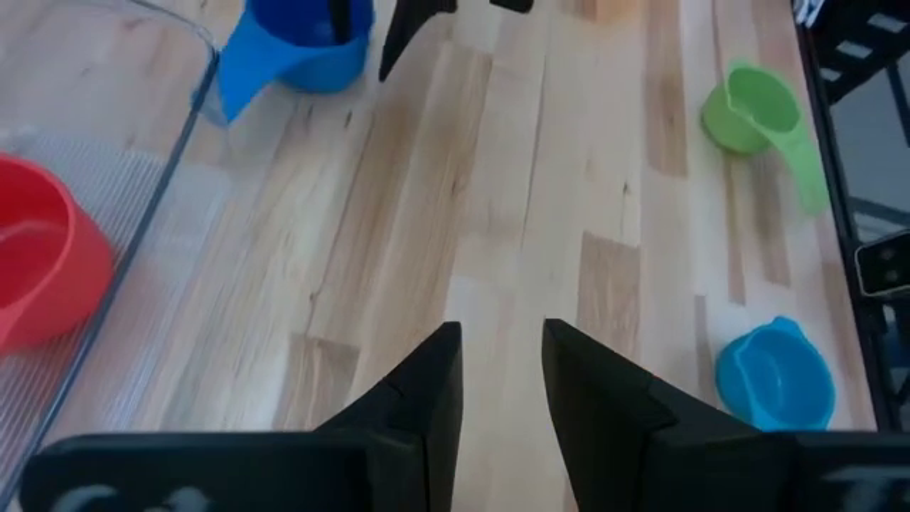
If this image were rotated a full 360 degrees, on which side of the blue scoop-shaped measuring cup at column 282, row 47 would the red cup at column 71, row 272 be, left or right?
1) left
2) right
1)
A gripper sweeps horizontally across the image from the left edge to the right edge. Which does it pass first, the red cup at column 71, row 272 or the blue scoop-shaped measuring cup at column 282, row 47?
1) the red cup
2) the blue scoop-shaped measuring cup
1)
